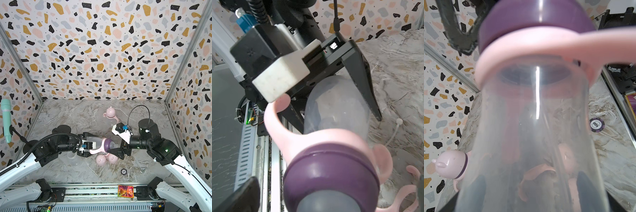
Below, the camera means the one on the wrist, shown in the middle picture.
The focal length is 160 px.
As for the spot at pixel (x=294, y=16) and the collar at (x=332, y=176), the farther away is the spot at pixel (x=294, y=16).
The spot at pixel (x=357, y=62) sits 16.5cm from the camera.
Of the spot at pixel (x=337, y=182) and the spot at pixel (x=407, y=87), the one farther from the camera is the spot at pixel (x=407, y=87).
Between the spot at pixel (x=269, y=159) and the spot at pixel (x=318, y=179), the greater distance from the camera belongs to the spot at pixel (x=269, y=159).
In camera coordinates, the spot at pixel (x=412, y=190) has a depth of 31.3cm.
